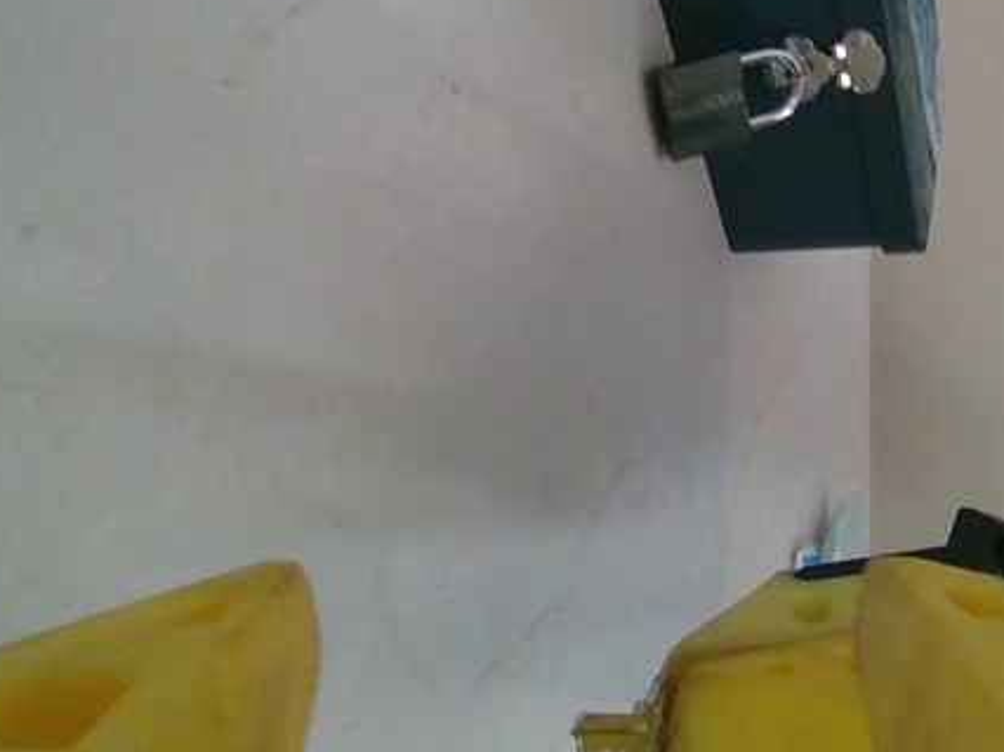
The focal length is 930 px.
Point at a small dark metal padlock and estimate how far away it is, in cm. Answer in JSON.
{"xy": [701, 100], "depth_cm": 30.0}
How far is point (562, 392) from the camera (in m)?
0.25
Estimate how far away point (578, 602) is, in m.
0.25
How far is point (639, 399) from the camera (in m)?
0.29
